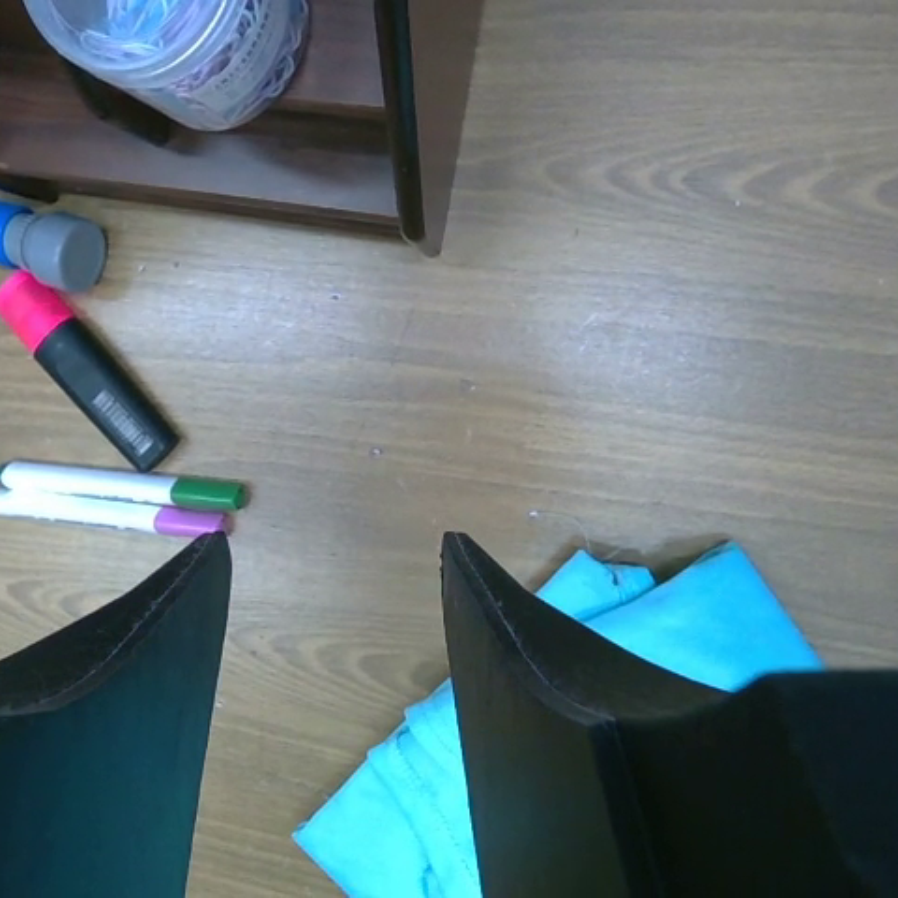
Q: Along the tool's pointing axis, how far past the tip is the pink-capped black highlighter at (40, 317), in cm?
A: 17.5 cm
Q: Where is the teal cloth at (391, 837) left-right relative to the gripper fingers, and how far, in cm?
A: right: 1.9 cm
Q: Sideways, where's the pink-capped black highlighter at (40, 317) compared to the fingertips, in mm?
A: left: 135 mm
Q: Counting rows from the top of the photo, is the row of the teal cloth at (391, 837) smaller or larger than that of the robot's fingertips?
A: larger
